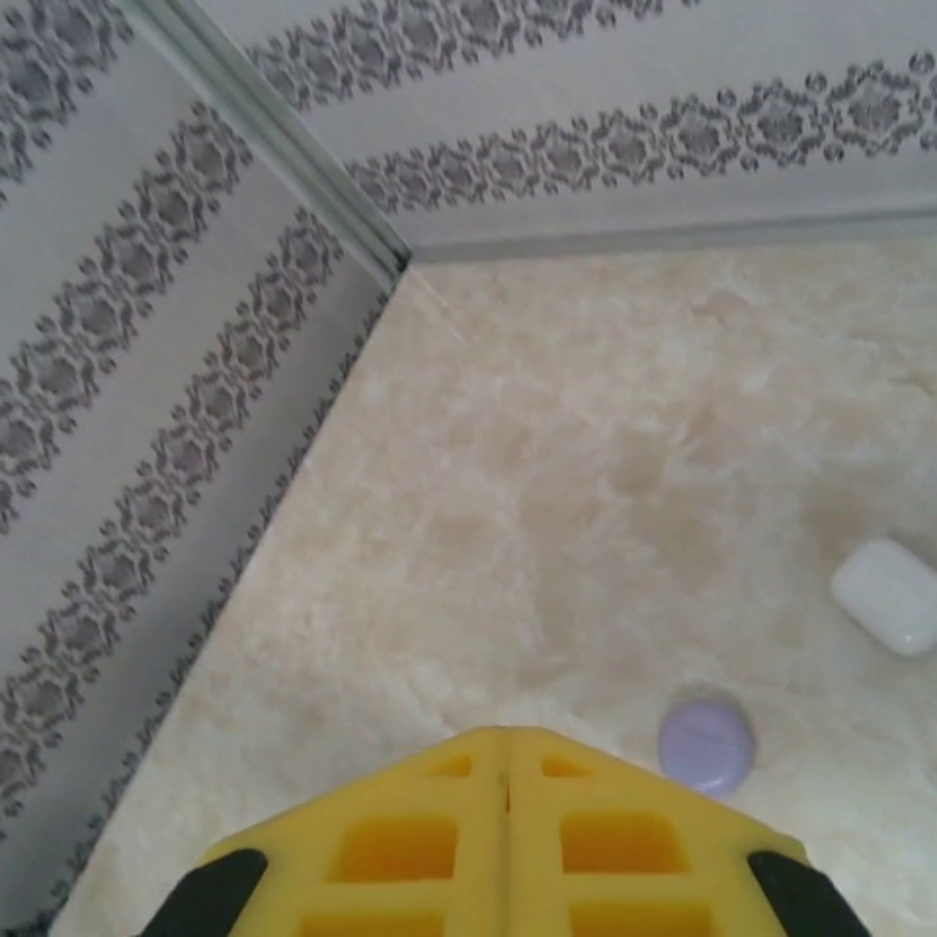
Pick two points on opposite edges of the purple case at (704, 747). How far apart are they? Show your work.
True size ≈ 4.9 cm
Opposite edges: (658, 747), (754, 747)
Apparent size = 754 - 658 = 96 px
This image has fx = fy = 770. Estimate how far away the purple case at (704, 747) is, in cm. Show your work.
Distance from the camera = focal length × true size / apparent size = 770 × 4.9 / 96 = 39.3 cm
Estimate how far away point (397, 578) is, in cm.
59.8
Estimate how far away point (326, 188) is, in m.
0.778
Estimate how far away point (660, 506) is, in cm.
50.6
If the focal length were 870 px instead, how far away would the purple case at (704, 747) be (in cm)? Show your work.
Distance from the camera = focal length × true size / apparent size = 870 × 4.9 / 96 = 44.4 cm
